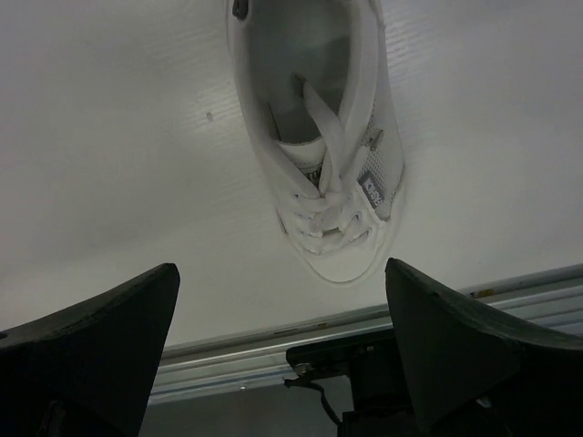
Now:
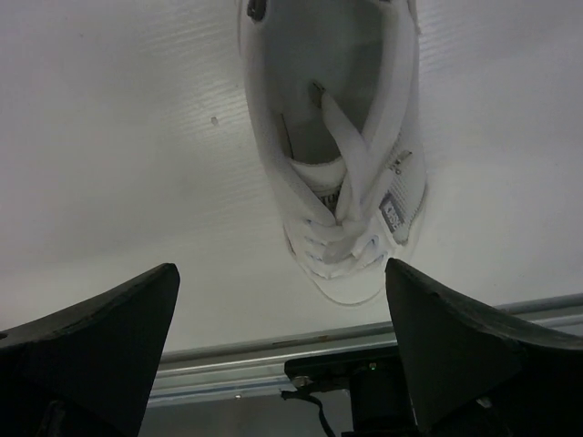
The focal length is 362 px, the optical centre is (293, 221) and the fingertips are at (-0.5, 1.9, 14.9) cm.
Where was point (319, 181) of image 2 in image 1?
[303, 159]
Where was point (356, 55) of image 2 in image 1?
[331, 49]
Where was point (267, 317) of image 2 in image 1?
[267, 305]
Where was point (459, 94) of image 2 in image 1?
[429, 80]
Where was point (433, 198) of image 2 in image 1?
[412, 179]
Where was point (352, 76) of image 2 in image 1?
[329, 68]
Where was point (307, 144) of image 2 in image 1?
[292, 129]
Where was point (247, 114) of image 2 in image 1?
[238, 108]
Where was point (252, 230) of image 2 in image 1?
[249, 219]
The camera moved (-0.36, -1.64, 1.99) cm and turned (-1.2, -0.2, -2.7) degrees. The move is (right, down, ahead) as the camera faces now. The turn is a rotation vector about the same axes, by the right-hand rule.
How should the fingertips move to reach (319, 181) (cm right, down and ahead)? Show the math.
In image 1: (303, 159)
Lens distortion: small
With the camera's turn undone = (303, 159) rotated by (1.2, 0.2, 2.7) degrees = (307, 152)
Disparity in y = 152 - 181 = -29 px
Pixels from centre = 152 - 221 = -69 px
Depth = (focal length * move down - pixels from centre * move ahead) / disparity = (362 * (-1.64) - (-69) * 1.99) / (-29) = (-593.68 - (-137.31)) / (-29) = -456.37 / (-29) = 15.7 cm
Right of the camera = (x - centre x) * depth / focal length = (319 - 293) * 15.7 / 362 = 1.1 cm
Down from the camera = (y - centre y) * depth / focal length = (181 - 221) * 15.7 / 362 = -1.7 cm
From the fingertips = (right, down, depth) - fingertips = (1.1, -1.7, 15.7) - (-0.5, 1.9, 14.9) = (1.6, -3.6, 0.8) cm
Is that point where the fingertips would close? no
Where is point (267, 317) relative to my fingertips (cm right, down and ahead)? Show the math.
In image 1: (267, 305)
Lens distortion: small
With the camera's turn undone = (267, 305) rotated by (1.2, 0.2, 2.7) degrees = (265, 296)
Disparity in y = 296 - 317 = -21 px
Pixels from centre = 296 - 221 = 75 px
Depth = (focal length * move down - pixels from centre * move ahead) / disparity = (362 * (-1.64) - 75 * 1.99) / (-21) = (-593.68 - 149.25) / (-21) = -742.93 / (-21) = 35.4 cm
Right of the camera = (x - centre x) * depth / focal length = (267 - 293) * 35.4 / 362 = -2.5 cm
Down from the camera = (y - centre y) * depth / focal length = (317 - 221) * 35.4 / 362 = 9.4 cm
From the fingertips = (right, down, depth) - fingertips = (-2.5, 9.4, 35.4) - (-0.5, 1.9, 14.9) = (-2.0, 7.5, 20.5) cm
Is that point where the fingertips would close? no
